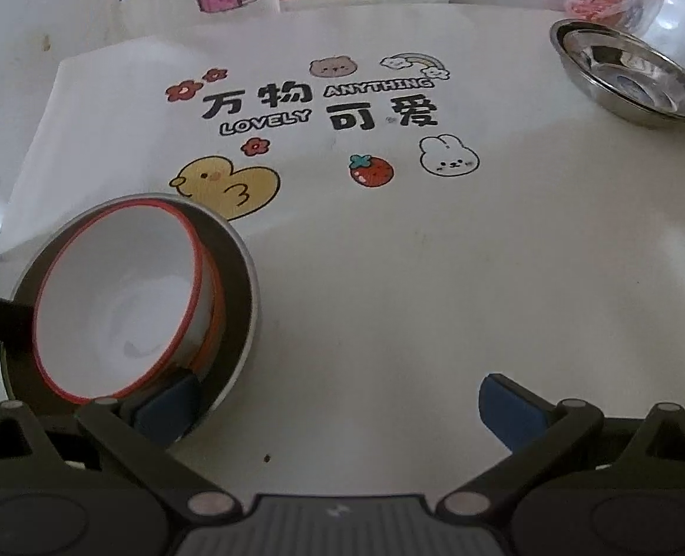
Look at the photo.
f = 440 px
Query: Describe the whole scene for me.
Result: A black gripper with blue-grey pads is over a pale mat printed with cartoon drawings and Chinese and English text. On the left, a white bowl with a red rim sits tilted in a round metal dish. Another shiny metal dish is at the top right.
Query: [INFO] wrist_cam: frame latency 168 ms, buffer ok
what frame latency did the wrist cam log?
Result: 168 ms
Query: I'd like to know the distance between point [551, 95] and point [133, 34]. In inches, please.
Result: 16.6 in
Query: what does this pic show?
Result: A two-fingered gripper above a cartoon-printed mat, with a red-rimmed bowl in a metal dish on the left and a second metal dish at the top right.
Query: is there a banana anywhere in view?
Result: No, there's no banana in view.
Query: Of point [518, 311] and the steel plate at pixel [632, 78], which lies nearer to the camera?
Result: point [518, 311]
